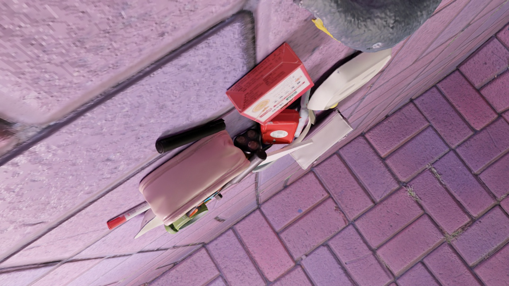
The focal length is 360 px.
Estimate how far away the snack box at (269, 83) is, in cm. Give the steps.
Edges: (238, 112), (301, 61)
True size across the view ≈ 12.6 cm
Apparent size = sqrt((301 - 238)^2 + (112 - 61)^2) = 81 px
Distance from the camera = focal length * true size / apparent size = 360 * 12.6 / 81 = 56.0 cm
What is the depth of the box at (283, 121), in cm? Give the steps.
Edges: (309, 89), (263, 143)
True size across the view ≈ 15.1 cm
Apparent size = sqrt((309 - 263)^2 + (143 - 89)^2) = 71 px
Distance from the camera = focal length * true size / apparent size = 360 * 15.1 / 71 = 76.6 cm
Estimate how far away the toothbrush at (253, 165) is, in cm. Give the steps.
Edges: (216, 199), (265, 151)
True size across the view ≈ 14.9 cm
Apparent size = sqrt((265 - 216)^2 + (199 - 151)^2) = 69 px
Distance from the camera = focal length * true size / apparent size = 360 * 14.9 / 69 = 77.7 cm
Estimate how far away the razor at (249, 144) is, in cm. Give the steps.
Edges: (235, 146), (258, 131)
True size across the view ≈ 6.2 cm
Apparent size = sqrt((258 - 235)^2 + (146 - 131)^2) = 27 px
Distance from the camera = focal length * true size / apparent size = 360 * 6.2 / 27 = 82.7 cm
